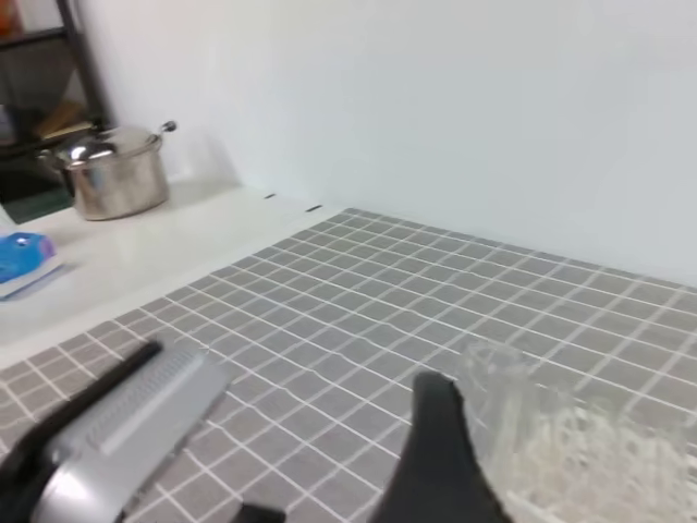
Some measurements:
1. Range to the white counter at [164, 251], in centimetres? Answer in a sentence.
The white counter at [164, 251] sits about 110.3 cm away.
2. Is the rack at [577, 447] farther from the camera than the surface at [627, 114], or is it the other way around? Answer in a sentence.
That would be the surface at [627, 114].
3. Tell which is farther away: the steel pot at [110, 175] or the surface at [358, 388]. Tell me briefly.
Farther: the steel pot at [110, 175]
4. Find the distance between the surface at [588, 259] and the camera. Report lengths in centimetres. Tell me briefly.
Around 83.9 cm.
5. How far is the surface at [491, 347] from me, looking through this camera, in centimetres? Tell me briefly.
69.2 cm, roughly.
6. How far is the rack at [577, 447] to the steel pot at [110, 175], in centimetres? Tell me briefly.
~109.0 cm
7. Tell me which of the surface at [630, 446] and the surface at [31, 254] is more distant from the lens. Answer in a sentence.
The surface at [31, 254] lies farther out.
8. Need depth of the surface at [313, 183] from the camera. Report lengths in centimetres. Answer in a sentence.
The depth is 122.0 cm.
